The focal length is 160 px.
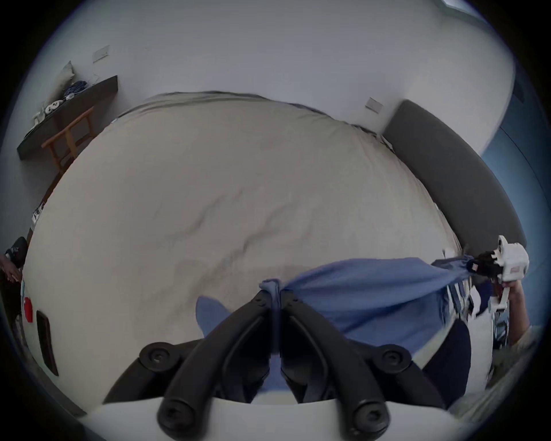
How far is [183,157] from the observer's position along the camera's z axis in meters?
0.38

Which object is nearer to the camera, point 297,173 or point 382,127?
point 297,173

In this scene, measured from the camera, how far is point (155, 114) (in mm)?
511

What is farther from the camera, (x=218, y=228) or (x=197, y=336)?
(x=218, y=228)

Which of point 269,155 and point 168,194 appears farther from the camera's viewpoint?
point 269,155

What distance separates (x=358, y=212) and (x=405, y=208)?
13.48 inches

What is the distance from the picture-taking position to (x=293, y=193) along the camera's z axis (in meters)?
0.40

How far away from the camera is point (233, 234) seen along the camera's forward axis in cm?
29.0

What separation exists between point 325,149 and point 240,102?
0.57 m

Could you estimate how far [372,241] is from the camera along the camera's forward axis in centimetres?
37.5

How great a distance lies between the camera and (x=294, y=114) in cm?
81.8

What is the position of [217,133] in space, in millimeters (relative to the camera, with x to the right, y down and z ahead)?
(-203, -305, 490)

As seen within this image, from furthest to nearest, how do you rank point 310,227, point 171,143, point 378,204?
1. point 378,204
2. point 171,143
3. point 310,227

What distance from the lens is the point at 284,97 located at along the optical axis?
93.6cm

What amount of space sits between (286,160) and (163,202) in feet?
1.18

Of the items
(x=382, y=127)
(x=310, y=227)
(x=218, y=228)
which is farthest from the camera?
(x=382, y=127)

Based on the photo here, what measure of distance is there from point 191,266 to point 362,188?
0.55 m

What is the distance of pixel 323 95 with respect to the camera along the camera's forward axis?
93.2 centimetres

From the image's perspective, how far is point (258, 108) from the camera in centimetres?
74.9

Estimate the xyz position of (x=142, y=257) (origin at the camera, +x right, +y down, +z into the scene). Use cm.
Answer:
(-22.9, 6.3, 21.5)

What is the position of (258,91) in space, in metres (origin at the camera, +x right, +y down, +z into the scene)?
(-0.118, -0.879, 0.879)

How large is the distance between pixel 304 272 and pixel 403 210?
1.784 ft

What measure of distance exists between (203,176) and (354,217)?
0.40 m
